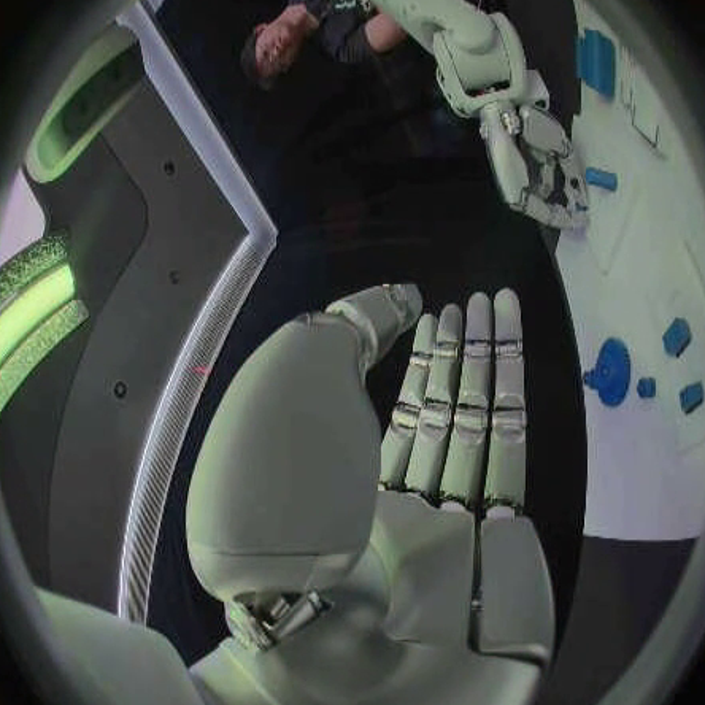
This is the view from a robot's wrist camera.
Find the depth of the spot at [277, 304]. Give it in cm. 115.9 cm
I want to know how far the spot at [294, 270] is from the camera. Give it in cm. 119.5 cm
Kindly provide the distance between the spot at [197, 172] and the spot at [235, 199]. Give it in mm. 358 mm
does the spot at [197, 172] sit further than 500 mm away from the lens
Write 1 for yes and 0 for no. 1
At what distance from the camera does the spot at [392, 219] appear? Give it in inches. 36.5 in
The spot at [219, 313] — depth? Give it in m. 1.339 m
